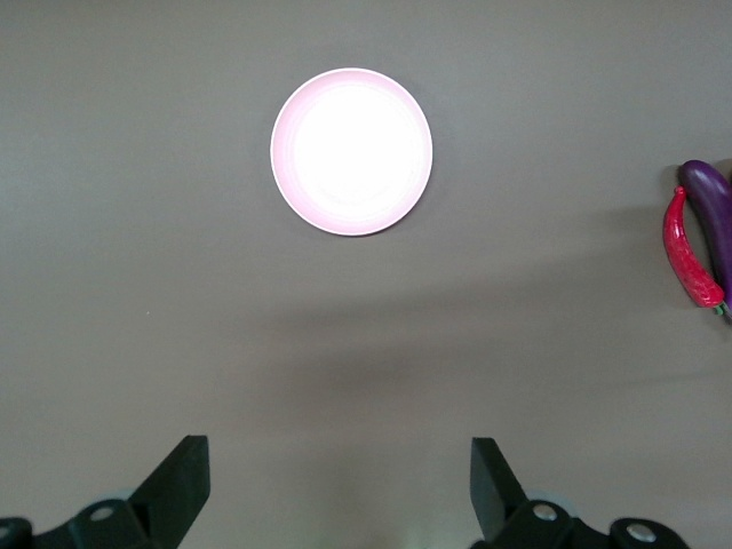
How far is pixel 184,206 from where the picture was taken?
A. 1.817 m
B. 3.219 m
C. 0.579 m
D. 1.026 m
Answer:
C
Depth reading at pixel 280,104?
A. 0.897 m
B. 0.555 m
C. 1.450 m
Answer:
B
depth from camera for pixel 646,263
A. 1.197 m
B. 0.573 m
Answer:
B
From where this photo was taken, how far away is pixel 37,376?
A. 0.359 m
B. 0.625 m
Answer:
B
